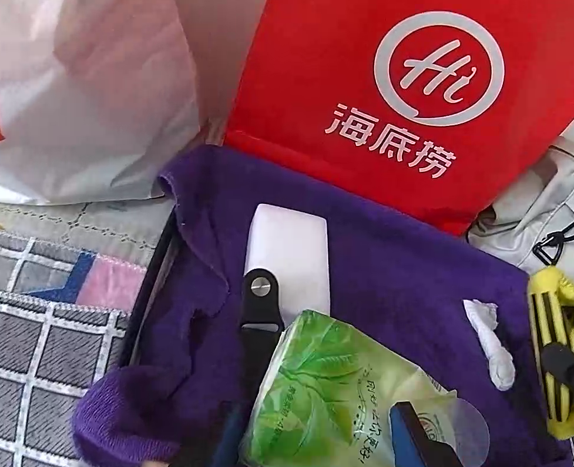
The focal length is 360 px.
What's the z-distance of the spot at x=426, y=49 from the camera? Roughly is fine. 19 centimeters
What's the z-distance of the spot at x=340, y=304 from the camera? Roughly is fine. 25 centimeters
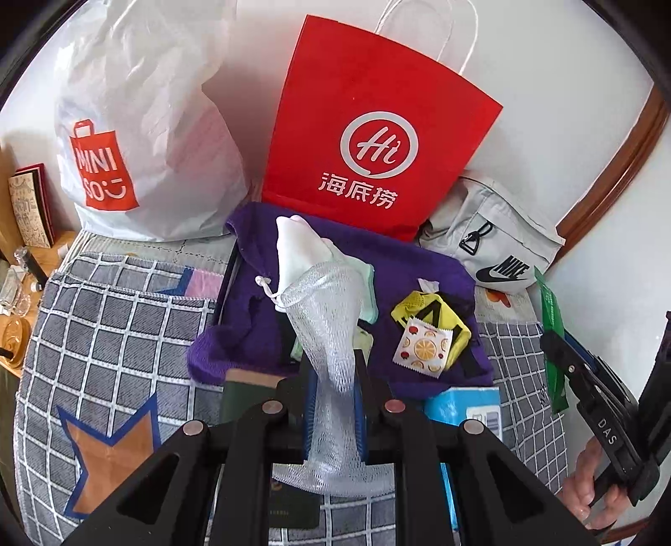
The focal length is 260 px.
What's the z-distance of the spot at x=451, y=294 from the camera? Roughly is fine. 36 centimeters
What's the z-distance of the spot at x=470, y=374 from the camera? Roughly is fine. 29 centimeters
